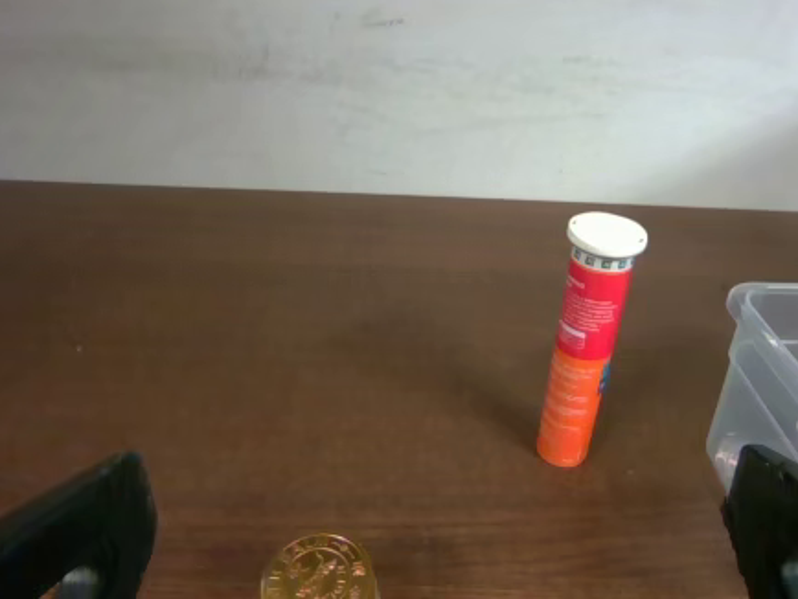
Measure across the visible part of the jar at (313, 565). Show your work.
True size ≈ 3.7 cm
Edges: (267, 565), (372, 565)
Apparent size = 372 − 267 = 105 px
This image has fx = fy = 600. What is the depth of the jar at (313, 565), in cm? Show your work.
Depth = focal length × true size ÷ apparent size = 600 × 3.7 ÷ 105 = 21.1 cm
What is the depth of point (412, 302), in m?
0.45
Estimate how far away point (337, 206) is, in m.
0.60
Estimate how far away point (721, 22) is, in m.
0.55
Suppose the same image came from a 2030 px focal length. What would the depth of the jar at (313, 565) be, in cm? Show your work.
Depth = focal length × true size ÷ apparent size = 2030 × 3.7 ÷ 105 = 71.5 cm
